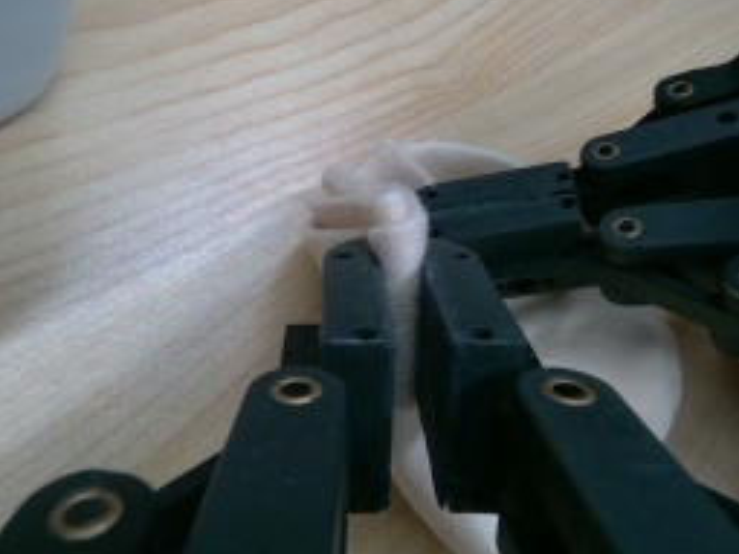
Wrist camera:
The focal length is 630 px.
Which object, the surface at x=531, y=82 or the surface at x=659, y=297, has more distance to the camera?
the surface at x=531, y=82
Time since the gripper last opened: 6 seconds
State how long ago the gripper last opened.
The gripper last opened 6 seconds ago.
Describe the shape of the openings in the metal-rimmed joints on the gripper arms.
The openings are round, each ringed by a circular metal rim.
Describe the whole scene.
Two black jointed grippers meet over a soft, off-white fabric item on a light wood-grain surface. One reaches in from the bottom of the view with a fold of the fabric between its jaws, while the other comes in from the right. Part of a pale grey object is visible in the top left corner.
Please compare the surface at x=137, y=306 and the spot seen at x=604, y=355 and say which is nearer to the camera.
the surface at x=137, y=306
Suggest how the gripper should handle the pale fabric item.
Grip a fold of the soft fabric firmly enough that it doesn't slip, and lift it slowly so it doesn't snag on the jaws.
